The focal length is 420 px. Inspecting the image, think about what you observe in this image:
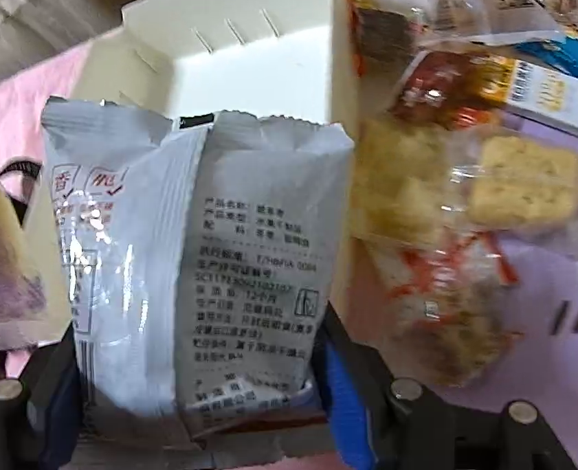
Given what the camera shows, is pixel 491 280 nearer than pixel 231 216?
No

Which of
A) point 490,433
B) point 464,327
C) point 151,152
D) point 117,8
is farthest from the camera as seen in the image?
point 117,8

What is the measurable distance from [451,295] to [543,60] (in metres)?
0.20

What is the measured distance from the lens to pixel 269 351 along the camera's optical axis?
9.3 centimetres

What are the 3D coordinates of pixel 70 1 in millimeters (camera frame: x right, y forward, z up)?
(-725, 1140, 809)

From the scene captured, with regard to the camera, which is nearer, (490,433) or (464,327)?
(490,433)

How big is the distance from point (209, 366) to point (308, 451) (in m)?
0.05

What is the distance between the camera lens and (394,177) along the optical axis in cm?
25.0

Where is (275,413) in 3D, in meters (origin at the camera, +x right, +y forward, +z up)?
(-0.002, 0.097, -0.044)

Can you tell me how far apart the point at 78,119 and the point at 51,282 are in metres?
0.26

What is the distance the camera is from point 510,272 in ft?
0.76

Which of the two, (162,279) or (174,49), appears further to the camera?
(174,49)

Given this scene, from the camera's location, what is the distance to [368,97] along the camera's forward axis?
1.006ft

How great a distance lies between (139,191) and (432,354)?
0.19m

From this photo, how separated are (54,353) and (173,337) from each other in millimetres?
30

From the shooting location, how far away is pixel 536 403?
8.04 inches

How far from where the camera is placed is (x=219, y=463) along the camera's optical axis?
106 millimetres

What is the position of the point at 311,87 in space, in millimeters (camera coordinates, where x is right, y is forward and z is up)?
(22, 334, 121)

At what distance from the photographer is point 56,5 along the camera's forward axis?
1150mm

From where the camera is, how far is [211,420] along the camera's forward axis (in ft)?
0.29

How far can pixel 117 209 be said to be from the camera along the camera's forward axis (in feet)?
0.29

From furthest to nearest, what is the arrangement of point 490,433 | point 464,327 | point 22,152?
point 22,152 > point 464,327 > point 490,433

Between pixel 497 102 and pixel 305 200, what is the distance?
0.22 metres
